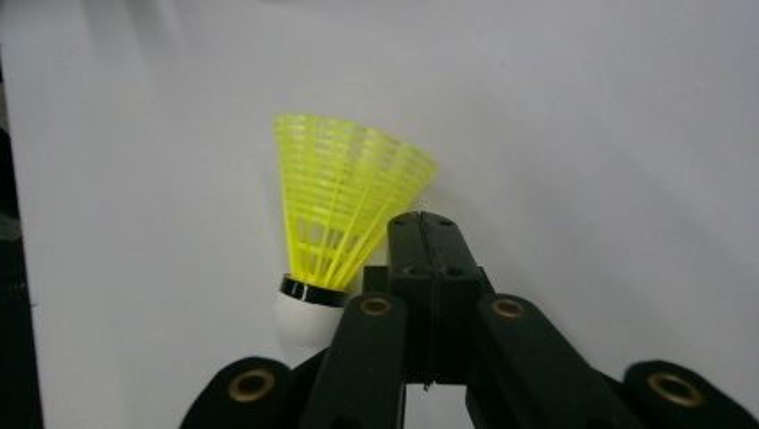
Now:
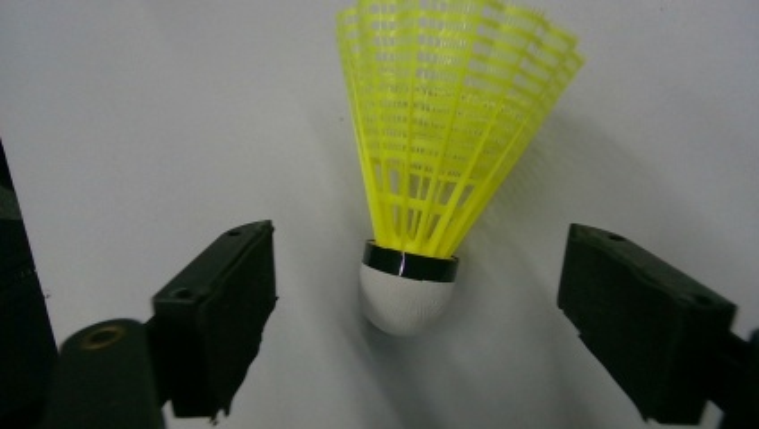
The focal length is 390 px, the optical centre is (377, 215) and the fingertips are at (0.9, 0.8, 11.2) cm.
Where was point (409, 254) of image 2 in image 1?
[310, 285]
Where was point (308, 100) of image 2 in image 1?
[261, 166]
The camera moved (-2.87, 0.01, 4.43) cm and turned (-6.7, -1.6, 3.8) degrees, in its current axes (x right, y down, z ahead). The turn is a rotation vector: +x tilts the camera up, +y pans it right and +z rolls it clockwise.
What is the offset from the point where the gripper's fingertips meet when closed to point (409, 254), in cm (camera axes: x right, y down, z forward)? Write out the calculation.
Match in image 1: (310, 285)
Lens distortion: small
With the camera's turn undone = (310, 285) rotated by (6.7, 1.6, -3.8) degrees = (325, 242)
Parallax in x = 325 − 409 = -84 px
Pixels from centre = 325 − 377 = -52 px
Depth = (focal length × move right − pixels from centre × move ahead) / parallax = (390 × (-2.87) − (-52) × 4.43) / (-84) = (-1119.3 − (-230.36)) / (-84) = -888.94 / (-84) = 10.6 cm
Right of the camera = (x − centre x) × depth / focal length = (409 − 377) × 10.6 / 390 = 0.9 cm
Down from the camera = (y − centre y) × depth / focal length = (254 − 215) × 10.6 / 390 = 1.1 cm
Offset = (right, down, depth) − fingertips = (0.9, 1.1, 10.6) − (0.9, 0.8, 11.2) = (0.0, 0.3, -0.6) cm
Between the fingers? yes
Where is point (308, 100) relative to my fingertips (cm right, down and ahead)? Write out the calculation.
Match in image 1: (261, 166)
Lens distortion: small
With the camera's turn undone = (261, 166) rotated by (6.7, 1.6, -3.8) degrees = (266, 127)
Parallax in x = 266 − 308 = -42 px
Pixels from centre = 266 − 377 = -111 px
Depth = (focal length × move right − pixels from centre × move ahead) / parallax = (390 × (-2.87) − (-111) × 4.43) / (-42) = (-1119.3 − (-491.73)) / (-42) = -627.57 / (-42) = 14.9 cm
Right of the camera = (x − centre x) × depth / focal length = (308 − 377) × 14.9 / 390 = -2.6 cm
Down from the camera = (y − centre y) × depth / focal length = (100 − 215) × 14.9 / 390 = -4.4 cm
Offset = (right, down, depth) − fingertips = (-2.6, -4.4, 14.9) − (0.9, 0.8, 11.2) = (-3.5, -5.2, 3.7) cm
Between the fingers? no
